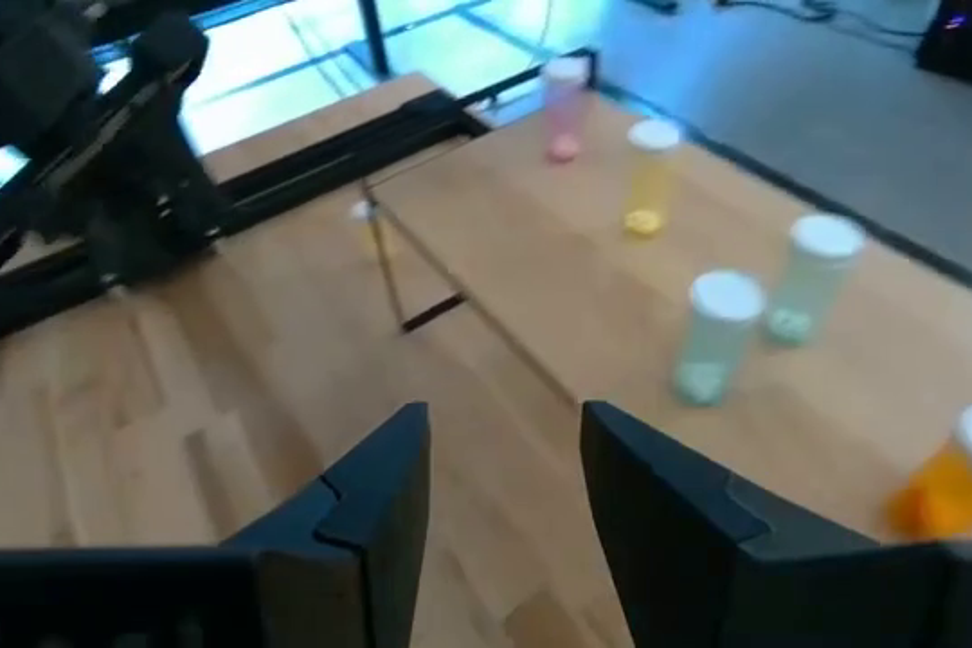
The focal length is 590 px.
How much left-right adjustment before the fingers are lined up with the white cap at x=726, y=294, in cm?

right 9.2 cm

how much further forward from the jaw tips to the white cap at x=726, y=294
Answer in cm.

around 11.8 cm

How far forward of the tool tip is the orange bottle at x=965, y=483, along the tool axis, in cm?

around 6.1 cm

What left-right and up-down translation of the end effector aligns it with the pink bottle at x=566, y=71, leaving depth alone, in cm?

right 5.4 cm / up 7.6 cm

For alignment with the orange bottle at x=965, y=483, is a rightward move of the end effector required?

yes

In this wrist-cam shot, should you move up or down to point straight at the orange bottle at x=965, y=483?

down

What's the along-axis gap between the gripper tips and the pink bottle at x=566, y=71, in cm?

around 29.0 cm

